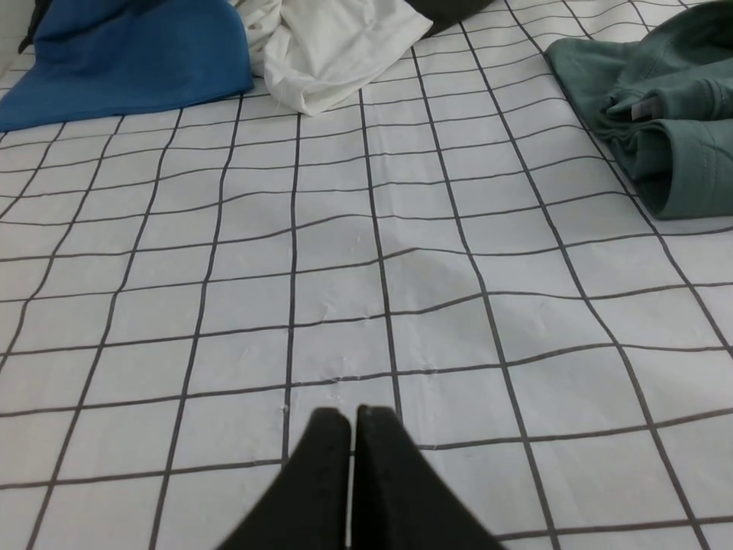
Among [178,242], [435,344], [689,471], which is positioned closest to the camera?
[689,471]

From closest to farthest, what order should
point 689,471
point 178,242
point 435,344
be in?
point 689,471
point 435,344
point 178,242

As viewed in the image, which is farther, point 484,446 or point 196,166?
point 196,166

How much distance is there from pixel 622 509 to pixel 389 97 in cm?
35.2

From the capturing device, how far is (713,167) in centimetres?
35.5

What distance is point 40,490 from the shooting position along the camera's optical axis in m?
0.270

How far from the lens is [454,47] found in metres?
0.580

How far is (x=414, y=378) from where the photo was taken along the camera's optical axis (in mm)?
305

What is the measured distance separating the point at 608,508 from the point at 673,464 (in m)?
0.034

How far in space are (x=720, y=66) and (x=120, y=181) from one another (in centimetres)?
37.9

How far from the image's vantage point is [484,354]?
1.024ft

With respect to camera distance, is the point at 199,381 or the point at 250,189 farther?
the point at 250,189

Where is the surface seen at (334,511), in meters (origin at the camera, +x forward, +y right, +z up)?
(0.082, -0.004, -0.028)

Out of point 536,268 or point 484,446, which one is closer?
point 484,446

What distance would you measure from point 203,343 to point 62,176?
0.670ft

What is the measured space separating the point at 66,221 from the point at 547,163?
0.298 m

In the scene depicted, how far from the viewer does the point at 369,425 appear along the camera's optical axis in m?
0.107

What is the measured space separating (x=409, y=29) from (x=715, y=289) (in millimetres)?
336

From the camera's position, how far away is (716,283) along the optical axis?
341mm

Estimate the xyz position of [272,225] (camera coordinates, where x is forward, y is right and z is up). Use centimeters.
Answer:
(40.1, -5.5, 2.9)

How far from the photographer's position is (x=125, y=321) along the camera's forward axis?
1.128 ft

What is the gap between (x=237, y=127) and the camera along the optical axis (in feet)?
1.631

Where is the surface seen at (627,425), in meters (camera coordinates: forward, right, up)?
(0.279, 0.104, -0.060)
